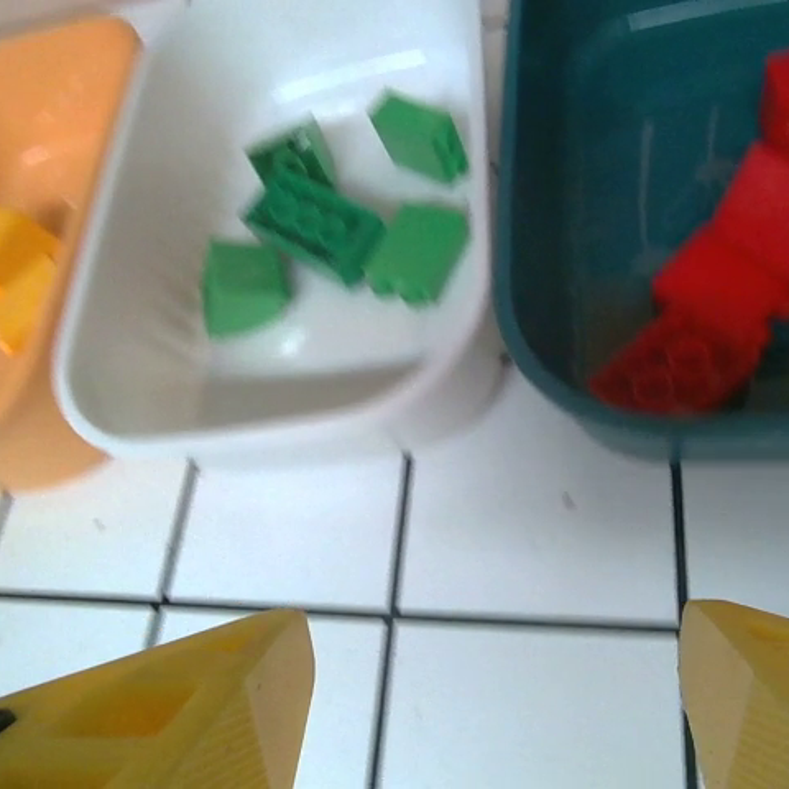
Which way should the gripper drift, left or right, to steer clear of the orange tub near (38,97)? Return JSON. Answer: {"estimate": "right"}
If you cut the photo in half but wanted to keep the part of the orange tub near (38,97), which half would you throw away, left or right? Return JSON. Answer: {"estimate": "right"}
